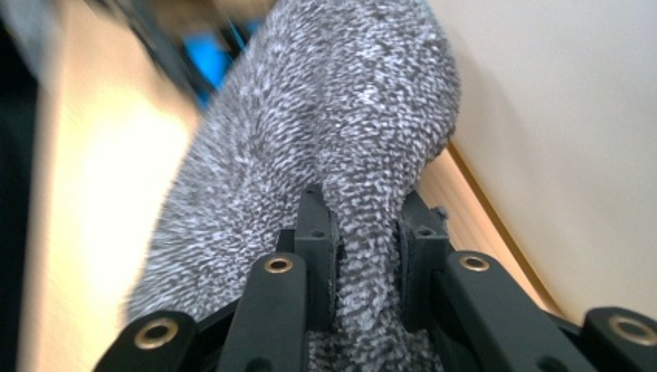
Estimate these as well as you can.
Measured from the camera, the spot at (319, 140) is 3.6 in away.
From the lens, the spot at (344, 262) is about 3.1 in away.
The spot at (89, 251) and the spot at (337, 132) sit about 5.5 in from each other.
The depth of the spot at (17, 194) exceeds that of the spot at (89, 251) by 2.5 in.
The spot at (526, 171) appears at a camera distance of 7.1 in.
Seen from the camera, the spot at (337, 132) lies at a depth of 3.5 in.
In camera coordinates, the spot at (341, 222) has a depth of 3.2 in.
